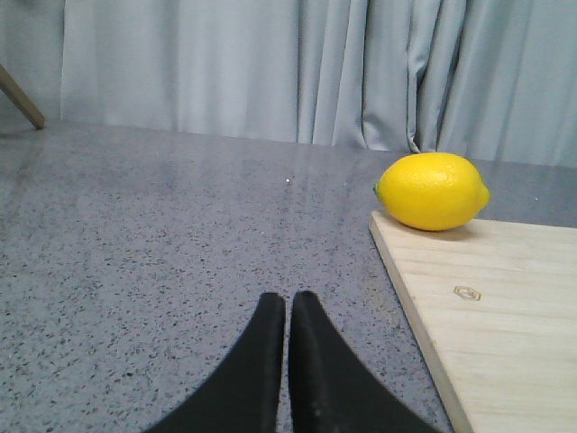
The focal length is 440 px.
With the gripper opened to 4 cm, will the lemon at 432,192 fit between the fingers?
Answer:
No
